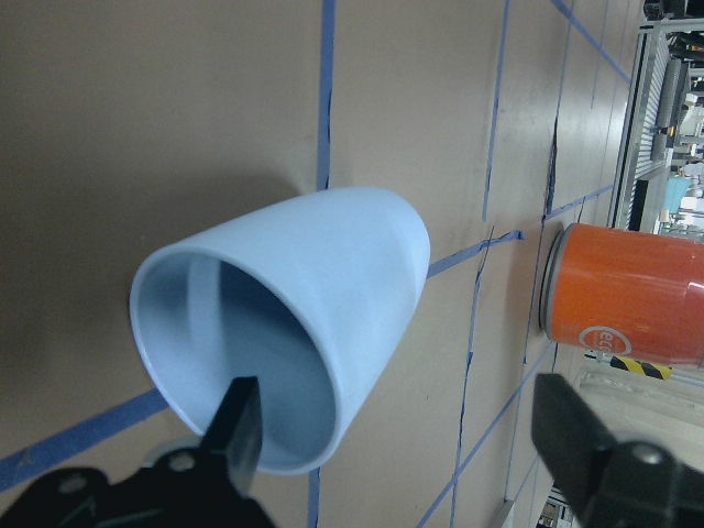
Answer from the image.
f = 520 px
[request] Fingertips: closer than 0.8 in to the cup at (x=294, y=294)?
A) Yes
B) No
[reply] B)
